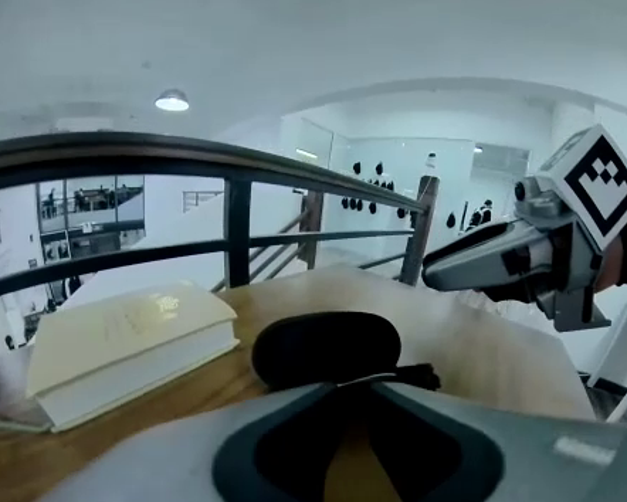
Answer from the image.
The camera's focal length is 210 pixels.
Assess if point (329, 101) is at a larger distance from the camera than the case at (328, 346). Answer: yes
Assess if point (317, 99) is at a larger distance from the camera than point (504, 177). Answer: no
Assess if point (288, 308) is at a larger distance from the camera than point (477, 104). Answer: no
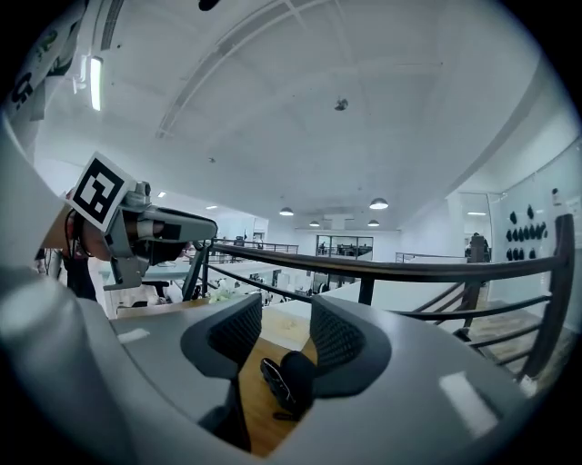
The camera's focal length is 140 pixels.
Assess if point (340, 202) is at a larger distance from the camera than point (363, 194). Answer: yes
Assess if point (237, 187) is at a larger distance from the camera than point (294, 116). Answer: yes
Assess if point (324, 106) is at a larger distance from the camera than point (346, 140). Answer: no
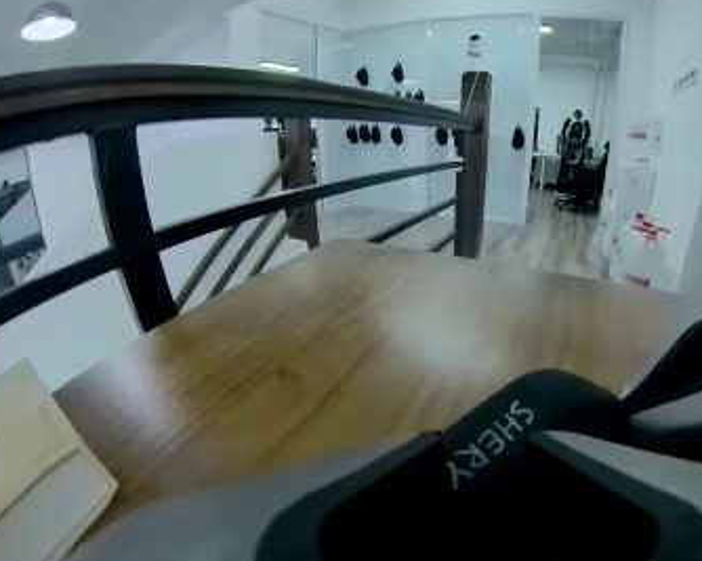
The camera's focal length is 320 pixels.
Assess if point (429, 80) is at a larger distance from the camera than point (274, 467). Answer: yes
Assess if point (303, 421) is at a larger distance from the camera than point (228, 127). Answer: no
Assess if point (310, 162) is at a larger distance from the camera than point (377, 131). Answer: no
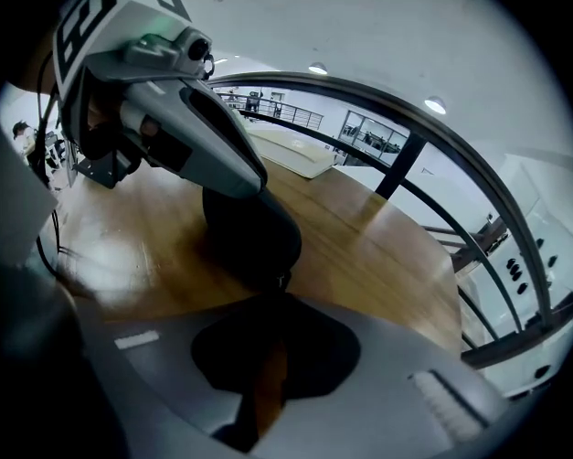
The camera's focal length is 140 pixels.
Assess if the case at (254, 230) is at a larger distance from the camera than point (337, 143). Answer: no
Assess if point (407, 168) is at a larger distance from the camera than point (282, 104). Answer: no
Assess if point (214, 166) is at a larger distance from the camera than point (318, 172). Answer: no
